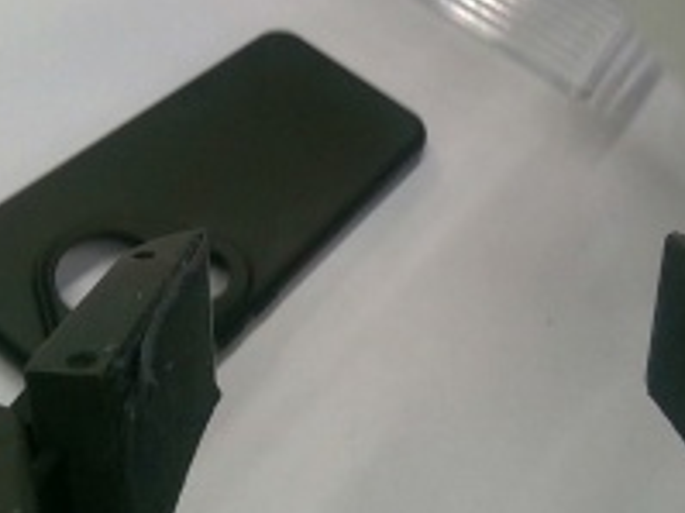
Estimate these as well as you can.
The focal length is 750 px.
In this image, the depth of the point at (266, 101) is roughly 27.0 cm.
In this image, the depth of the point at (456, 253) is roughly 26.1 cm.
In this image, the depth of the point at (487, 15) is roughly 34.9 cm.
